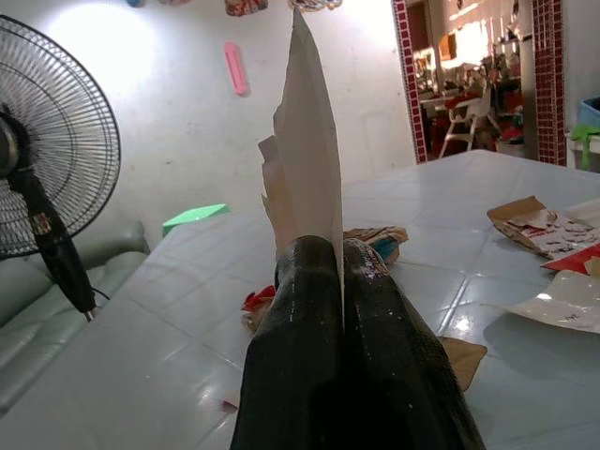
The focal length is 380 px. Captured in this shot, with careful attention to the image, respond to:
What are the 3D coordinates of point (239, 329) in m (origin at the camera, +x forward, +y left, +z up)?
(0.390, 0.065, -0.108)

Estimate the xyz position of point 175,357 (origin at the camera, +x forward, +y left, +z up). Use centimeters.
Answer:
(36.8, 12.3, -13.0)

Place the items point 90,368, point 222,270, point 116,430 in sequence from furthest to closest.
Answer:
point 222,270 → point 90,368 → point 116,430

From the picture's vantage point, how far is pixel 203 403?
0.969 feet

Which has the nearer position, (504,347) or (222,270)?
(504,347)

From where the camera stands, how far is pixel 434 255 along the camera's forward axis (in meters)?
0.447

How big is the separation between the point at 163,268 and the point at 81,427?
35.0cm

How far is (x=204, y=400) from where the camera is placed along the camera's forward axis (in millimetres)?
299

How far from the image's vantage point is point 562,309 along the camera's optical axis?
0.297 metres

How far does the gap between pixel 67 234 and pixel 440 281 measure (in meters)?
0.744

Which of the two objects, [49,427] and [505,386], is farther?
[49,427]

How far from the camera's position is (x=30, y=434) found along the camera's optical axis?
310 mm

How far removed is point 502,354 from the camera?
0.270 meters

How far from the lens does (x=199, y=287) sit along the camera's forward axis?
1.720ft

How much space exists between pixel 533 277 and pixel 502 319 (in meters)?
0.079

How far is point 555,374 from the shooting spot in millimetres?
244

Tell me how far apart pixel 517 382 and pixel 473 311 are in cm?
8.4

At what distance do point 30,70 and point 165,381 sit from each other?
0.682 meters

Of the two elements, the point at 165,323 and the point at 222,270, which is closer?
the point at 165,323

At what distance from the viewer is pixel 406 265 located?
0.437 metres

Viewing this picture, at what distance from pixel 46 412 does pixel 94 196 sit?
0.529 meters

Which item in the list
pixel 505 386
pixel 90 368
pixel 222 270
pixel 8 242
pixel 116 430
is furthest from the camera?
pixel 8 242

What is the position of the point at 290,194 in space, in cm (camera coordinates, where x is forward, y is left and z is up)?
(13.4, 0.5, 1.0)
